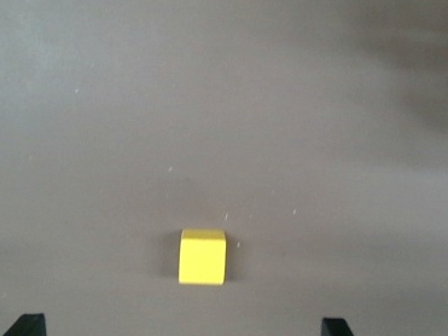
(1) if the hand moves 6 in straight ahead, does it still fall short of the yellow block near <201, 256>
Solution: Yep.
